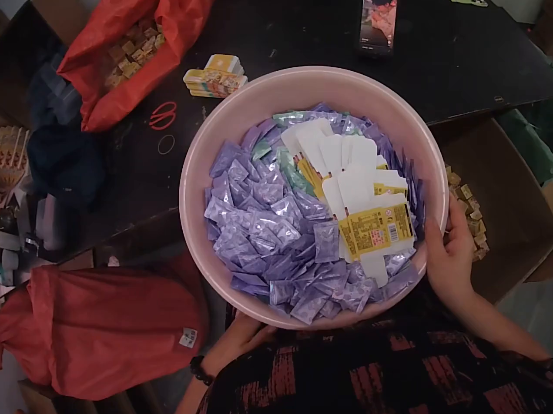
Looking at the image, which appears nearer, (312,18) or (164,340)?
(312,18)

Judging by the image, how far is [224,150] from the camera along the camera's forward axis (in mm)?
387

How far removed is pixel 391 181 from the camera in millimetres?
319

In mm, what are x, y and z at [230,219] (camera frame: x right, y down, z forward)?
(-65, 17, 371)

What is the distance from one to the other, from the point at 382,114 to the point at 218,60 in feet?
1.211

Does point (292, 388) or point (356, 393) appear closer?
point (356, 393)

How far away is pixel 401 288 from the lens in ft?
0.965

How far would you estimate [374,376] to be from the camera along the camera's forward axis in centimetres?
17.5

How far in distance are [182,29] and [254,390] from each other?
747 mm

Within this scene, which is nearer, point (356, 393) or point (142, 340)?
point (356, 393)

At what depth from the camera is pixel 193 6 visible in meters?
0.545

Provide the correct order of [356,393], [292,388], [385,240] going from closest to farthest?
[356,393] → [292,388] → [385,240]

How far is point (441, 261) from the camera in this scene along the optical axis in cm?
27.0

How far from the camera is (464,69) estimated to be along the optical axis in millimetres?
435

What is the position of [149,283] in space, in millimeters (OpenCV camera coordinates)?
(-420, 237, 771)

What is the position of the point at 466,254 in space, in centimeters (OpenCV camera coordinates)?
(22.5, 5.8, 25.9)

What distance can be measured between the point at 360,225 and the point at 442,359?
19.0 cm

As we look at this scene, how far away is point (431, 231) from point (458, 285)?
0.260 feet

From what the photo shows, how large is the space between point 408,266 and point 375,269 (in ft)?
0.153

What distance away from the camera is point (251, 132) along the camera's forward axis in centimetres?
40.8

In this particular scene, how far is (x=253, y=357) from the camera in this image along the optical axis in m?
0.259

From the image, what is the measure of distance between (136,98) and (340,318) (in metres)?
0.657

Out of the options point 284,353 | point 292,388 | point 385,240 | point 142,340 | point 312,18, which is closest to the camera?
point 292,388
